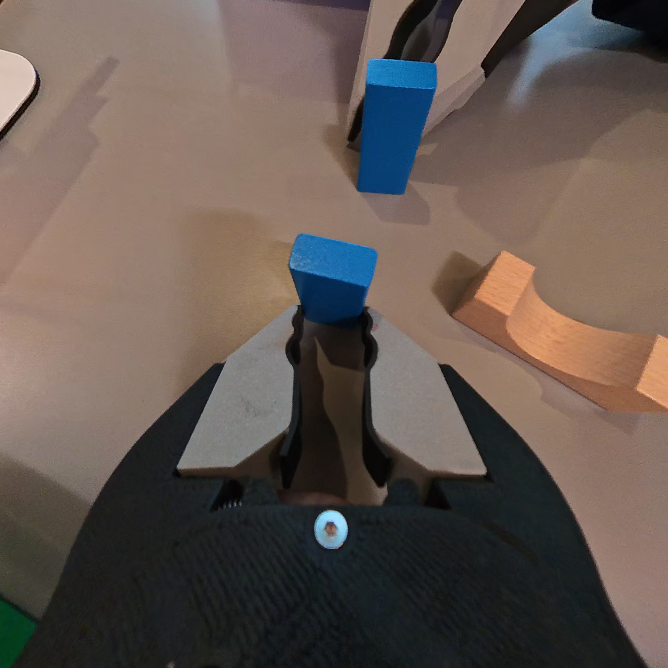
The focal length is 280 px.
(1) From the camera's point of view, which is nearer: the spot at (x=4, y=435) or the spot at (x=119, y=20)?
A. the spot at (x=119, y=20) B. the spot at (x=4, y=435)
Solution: B.
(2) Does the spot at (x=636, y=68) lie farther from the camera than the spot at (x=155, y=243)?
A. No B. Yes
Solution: B.
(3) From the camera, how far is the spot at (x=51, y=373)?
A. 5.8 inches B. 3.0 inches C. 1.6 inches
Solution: A.
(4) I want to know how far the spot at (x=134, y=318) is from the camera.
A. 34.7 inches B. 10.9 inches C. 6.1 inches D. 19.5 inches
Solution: C.
